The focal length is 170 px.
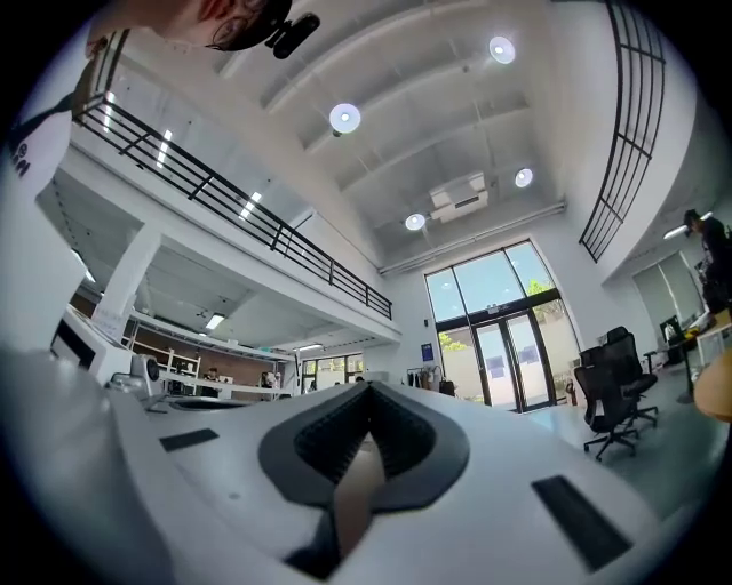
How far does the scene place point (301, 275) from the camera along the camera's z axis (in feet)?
8.282

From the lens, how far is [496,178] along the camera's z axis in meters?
3.964

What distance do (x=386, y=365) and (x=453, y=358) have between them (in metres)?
1.962

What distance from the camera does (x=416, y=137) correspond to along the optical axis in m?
3.431

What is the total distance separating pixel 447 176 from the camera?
421.8 cm

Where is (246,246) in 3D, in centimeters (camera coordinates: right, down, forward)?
(-153.9, -61.6, 183.3)

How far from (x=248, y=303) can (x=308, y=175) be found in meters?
3.508

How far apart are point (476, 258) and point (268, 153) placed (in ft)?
21.269

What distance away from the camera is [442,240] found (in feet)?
17.592

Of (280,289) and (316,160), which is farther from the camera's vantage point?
(316,160)

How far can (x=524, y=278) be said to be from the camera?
3.923 meters

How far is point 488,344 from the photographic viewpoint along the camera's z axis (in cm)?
394.6

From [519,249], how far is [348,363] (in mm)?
6868

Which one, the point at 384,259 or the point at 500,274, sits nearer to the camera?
the point at 500,274

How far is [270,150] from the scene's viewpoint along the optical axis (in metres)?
2.965

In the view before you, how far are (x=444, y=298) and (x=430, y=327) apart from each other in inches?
42.61

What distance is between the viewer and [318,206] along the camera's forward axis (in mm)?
4042

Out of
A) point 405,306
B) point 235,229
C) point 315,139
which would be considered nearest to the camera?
point 235,229

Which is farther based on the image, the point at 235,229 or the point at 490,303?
the point at 490,303

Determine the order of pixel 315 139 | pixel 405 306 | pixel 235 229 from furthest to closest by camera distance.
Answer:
pixel 405 306 → pixel 315 139 → pixel 235 229

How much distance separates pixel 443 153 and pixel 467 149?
2.302ft

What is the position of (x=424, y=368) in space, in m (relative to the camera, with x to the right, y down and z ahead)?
(1.449, 1.928, 4.219)

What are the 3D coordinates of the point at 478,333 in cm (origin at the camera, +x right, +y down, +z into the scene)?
(298.5, 103.3, 421.0)
